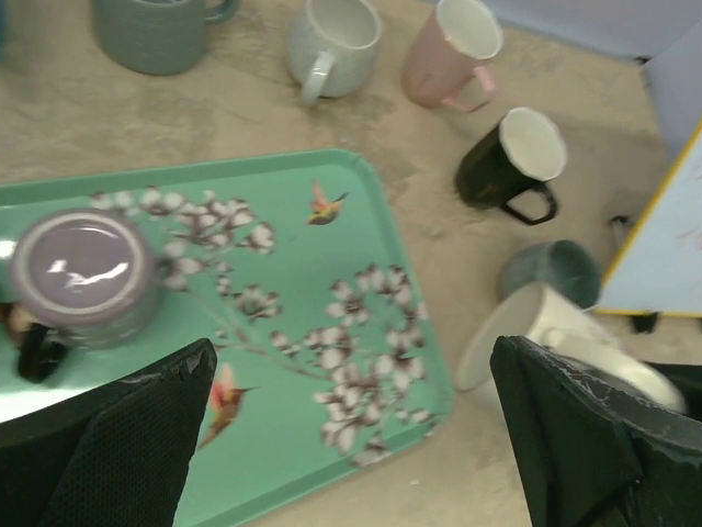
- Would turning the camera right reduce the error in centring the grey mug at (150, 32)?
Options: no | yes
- no
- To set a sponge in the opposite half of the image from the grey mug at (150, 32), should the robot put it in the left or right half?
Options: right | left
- right
